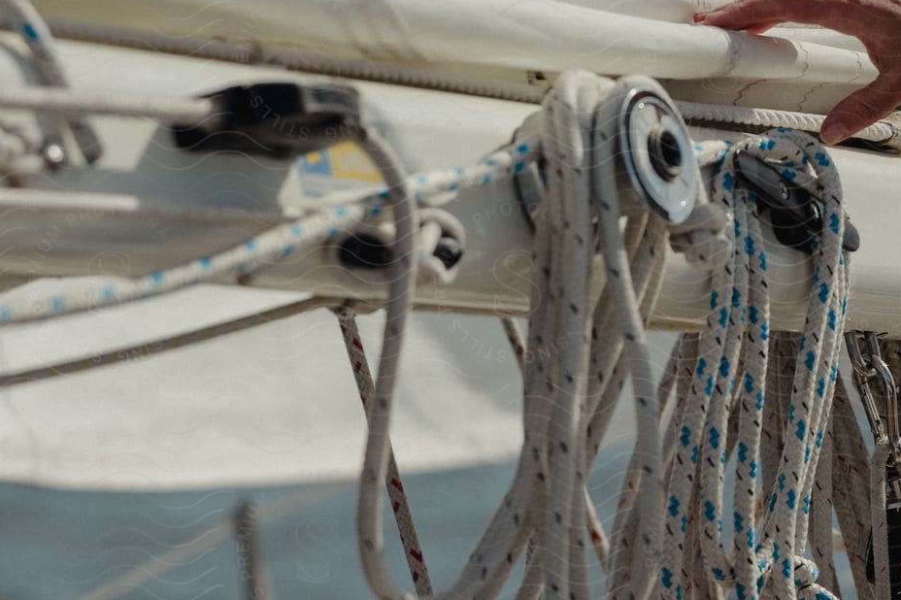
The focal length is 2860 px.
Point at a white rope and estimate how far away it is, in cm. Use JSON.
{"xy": [549, 493], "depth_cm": 175.6}
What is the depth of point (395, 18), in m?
1.839
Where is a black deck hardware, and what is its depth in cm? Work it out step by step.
Position in the image: (276, 119)
Edge pixels: (174, 130), (359, 111)
Apparent size = √((359 − 174)² + (130 − 111)²) = 186 px
True size ≈ 11.0 cm
Depth = focal length × true size ÷ apparent size = 2860 × 11.0 ÷ 186 = 169.1 cm
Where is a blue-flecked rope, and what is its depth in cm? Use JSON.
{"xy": [748, 502], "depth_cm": 192.6}
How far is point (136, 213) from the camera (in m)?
1.640
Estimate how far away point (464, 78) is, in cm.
190.8
